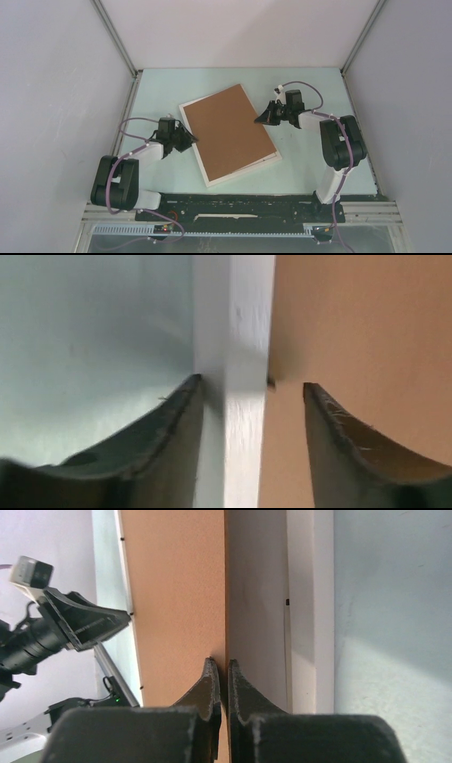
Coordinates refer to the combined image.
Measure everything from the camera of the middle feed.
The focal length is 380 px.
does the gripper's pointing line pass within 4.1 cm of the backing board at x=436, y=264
no
